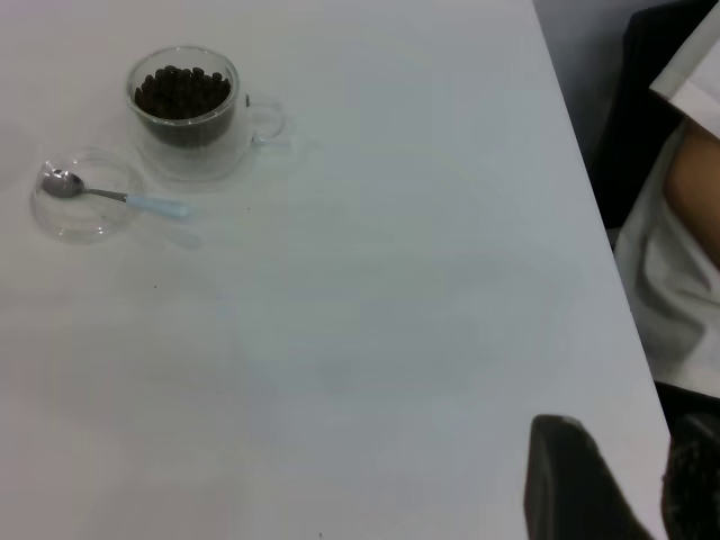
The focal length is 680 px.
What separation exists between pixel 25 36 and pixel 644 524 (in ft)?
2.207

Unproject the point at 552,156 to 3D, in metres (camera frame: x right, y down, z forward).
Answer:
(0.179, -0.108, 0.621)

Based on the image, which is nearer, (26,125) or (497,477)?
(497,477)

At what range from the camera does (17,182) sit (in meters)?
0.569

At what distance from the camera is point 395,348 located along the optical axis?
1.686 feet

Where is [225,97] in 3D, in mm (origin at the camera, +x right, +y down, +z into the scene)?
(-103, -143, 548)

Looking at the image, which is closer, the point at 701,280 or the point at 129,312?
the point at 129,312

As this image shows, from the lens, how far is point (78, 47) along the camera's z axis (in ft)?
2.153

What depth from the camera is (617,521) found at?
8.9 centimetres

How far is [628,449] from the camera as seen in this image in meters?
0.483

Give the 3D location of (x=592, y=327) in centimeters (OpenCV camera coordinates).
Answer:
(18.4, 4.0, 53.2)

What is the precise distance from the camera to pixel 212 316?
518 millimetres

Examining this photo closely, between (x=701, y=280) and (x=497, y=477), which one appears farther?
(x=701, y=280)

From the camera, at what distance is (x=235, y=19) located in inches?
27.21

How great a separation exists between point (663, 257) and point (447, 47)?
0.330 meters

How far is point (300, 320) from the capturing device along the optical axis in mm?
522

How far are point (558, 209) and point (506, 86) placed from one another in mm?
150

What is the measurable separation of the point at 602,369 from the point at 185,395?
0.306 meters

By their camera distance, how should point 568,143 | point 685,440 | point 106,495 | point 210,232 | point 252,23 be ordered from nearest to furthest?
point 685,440
point 106,495
point 210,232
point 568,143
point 252,23

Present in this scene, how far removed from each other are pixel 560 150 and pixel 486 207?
0.330 ft

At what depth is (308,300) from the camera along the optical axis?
53.0 centimetres

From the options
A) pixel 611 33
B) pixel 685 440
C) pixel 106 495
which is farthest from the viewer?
pixel 611 33

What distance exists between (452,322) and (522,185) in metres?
0.155
